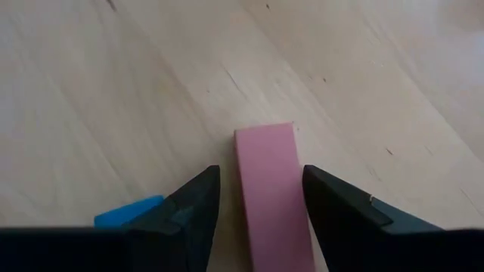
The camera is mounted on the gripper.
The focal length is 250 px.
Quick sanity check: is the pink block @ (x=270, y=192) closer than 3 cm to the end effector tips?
Yes.

